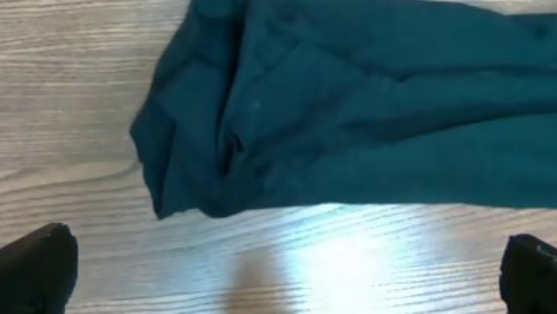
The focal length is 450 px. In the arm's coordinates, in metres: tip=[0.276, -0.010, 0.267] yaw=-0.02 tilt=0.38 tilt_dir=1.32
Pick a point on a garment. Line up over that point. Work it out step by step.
Garment: at (332, 98)
Going straight down, the gripper lands at: (259, 102)
Gap right in the image ≈ 0.060 m
Gap up in the image ≈ 0.003 m
Image right, in the arm's axes = (cos(yaw), sin(yaw)) = (cos(-0.02), sin(-0.02)) = (1.000, -0.020)
Image up, in the arm's axes = (-sin(yaw), cos(yaw)) = (0.020, 1.000)
Move = gap right × image right + gap up × image up = 0.060 × (1.000, -0.020) + 0.003 × (0.020, 1.000) = (0.060, 0.002) m
Target = tip + move = (0.276, -0.010) + (0.060, 0.002) = (0.336, -0.008) m
Length of the move = √(0.060² + 0.002²) = 0.060 m
Lined up already (within 0.02 m)? 0.060 ≥ 0.02, so no
